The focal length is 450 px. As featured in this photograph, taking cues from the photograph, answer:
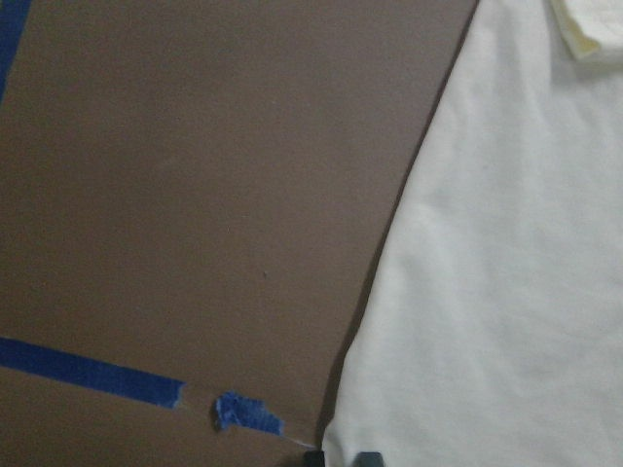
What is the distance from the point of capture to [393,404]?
0.522 ft

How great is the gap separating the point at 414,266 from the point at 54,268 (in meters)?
0.13

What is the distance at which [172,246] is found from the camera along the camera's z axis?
0.16 meters

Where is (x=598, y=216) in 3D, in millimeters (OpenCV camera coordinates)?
(105, -7, 165)

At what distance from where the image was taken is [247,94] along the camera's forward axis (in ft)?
0.53

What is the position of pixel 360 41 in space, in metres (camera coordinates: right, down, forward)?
(0.018, -0.071, 0.164)

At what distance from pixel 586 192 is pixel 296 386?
0.13 meters

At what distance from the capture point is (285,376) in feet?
0.52

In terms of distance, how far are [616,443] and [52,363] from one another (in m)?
0.20

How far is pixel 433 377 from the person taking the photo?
160mm

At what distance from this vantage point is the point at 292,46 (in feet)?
0.54

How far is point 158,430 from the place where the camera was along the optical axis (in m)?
0.16

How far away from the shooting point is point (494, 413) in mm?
161

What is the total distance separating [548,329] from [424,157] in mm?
76

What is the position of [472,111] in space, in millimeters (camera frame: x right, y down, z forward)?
(58, -45, 164)

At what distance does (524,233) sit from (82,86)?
16.7 centimetres

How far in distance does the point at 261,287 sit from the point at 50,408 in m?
0.08

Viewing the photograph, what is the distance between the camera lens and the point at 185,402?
0.515ft
